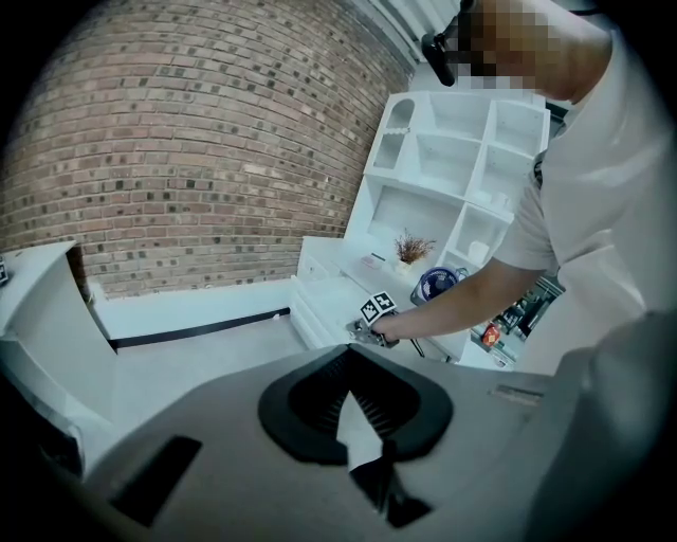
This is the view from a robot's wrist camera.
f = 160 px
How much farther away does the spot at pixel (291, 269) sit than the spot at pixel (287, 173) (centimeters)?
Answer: 39.4
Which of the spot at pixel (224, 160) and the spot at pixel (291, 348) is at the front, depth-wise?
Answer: spot at pixel (224, 160)
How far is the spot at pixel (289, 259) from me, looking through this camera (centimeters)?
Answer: 117.2
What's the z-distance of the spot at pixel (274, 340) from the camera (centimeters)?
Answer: 109.8
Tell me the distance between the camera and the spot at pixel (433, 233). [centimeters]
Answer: 100.3
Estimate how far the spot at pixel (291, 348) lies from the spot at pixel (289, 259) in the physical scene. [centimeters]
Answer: 67.1
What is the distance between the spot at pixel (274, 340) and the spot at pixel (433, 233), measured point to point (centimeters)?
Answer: 139.1
